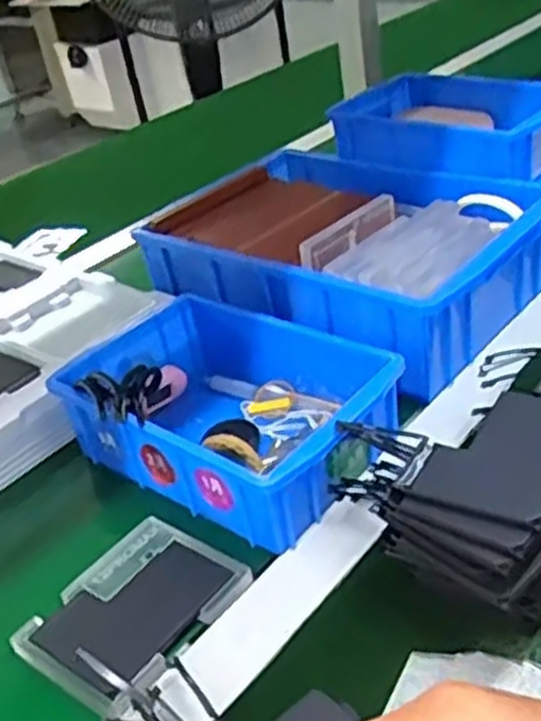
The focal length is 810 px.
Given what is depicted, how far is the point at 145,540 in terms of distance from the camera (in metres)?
0.47

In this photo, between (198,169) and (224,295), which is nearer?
(224,295)

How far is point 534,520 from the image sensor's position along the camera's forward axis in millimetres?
352

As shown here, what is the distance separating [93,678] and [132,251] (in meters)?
0.38

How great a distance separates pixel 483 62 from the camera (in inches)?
83.63

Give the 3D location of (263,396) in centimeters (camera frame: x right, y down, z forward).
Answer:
(-0.5, 2.5, 57.9)

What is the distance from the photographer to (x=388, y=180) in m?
0.72

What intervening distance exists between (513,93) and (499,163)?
0.13 m

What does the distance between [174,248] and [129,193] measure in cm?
59.7

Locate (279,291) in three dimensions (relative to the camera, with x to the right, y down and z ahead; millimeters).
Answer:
(6, -50, 592)

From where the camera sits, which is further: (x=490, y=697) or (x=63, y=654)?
(x=63, y=654)

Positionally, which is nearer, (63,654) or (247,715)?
(247,715)

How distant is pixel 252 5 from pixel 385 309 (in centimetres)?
146.3

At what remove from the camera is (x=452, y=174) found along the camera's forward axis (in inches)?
26.48

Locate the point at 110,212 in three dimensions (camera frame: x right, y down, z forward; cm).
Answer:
(-23.7, -22.0, 122.0)

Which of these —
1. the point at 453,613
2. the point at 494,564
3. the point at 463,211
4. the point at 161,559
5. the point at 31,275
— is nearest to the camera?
the point at 494,564

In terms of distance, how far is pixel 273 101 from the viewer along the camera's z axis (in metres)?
1.10

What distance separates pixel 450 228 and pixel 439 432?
169 mm

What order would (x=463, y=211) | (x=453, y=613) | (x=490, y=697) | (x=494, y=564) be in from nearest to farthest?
(x=490, y=697), (x=494, y=564), (x=453, y=613), (x=463, y=211)

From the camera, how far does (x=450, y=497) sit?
0.38m

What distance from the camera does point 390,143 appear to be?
71.1cm

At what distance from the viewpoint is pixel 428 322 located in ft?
1.67

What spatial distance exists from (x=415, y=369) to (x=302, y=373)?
7.8cm
